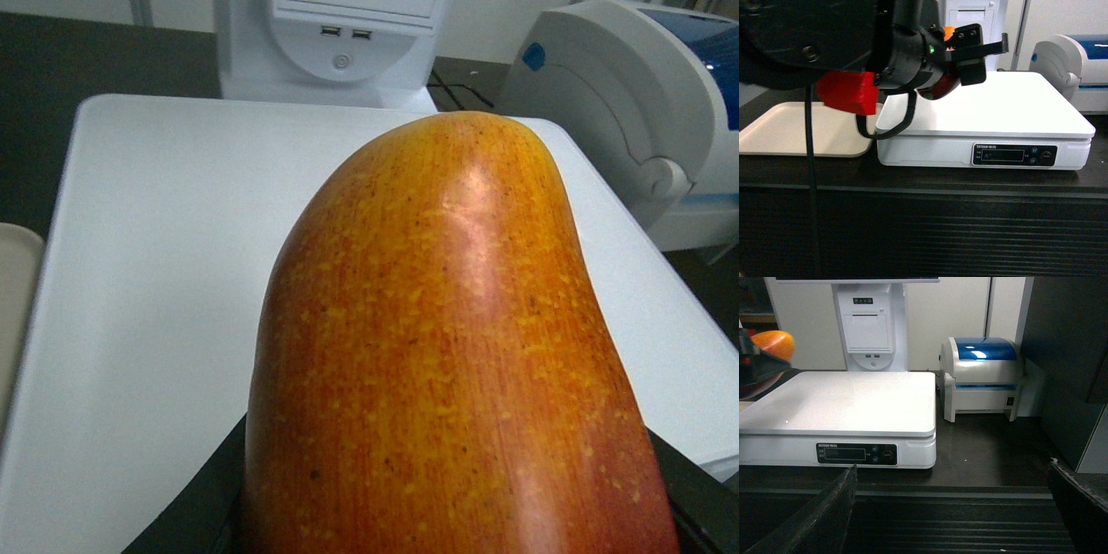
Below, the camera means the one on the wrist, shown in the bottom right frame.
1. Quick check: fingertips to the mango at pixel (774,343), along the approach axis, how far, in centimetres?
Something like 24.7 centimetres.
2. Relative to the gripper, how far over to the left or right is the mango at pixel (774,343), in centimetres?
About 22.3 centimetres to the left, I think.
